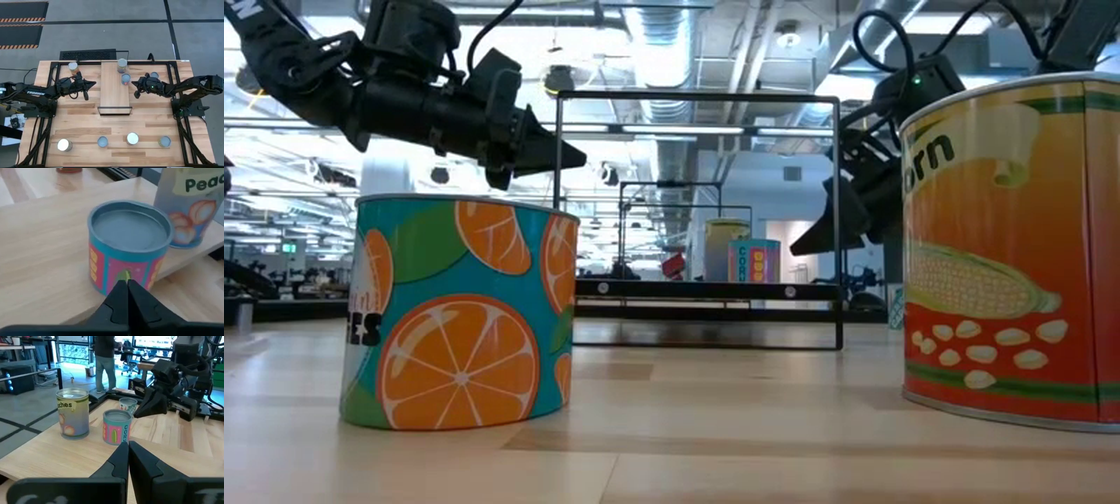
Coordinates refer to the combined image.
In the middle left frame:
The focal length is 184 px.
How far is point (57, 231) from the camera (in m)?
0.21
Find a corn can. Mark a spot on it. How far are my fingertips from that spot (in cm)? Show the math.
Where the fingertips would meet: at (125, 288), depth ≈ 10.9 cm
Corn can: at (129, 252), depth ≈ 11.9 cm
Forward = object depth - fingertip depth = 11.9 - 10.9 = 1.0 cm
Right of the fingertips ≈ 0.4 cm
Down from the fingertips ≈ -2.2 cm
Straight-line distance = √(forward² + right² + down²) = √(1.0² + 0.4² + (-2.2)²) = 2.4 cm
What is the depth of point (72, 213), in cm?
24.2
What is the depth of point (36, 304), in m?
0.15
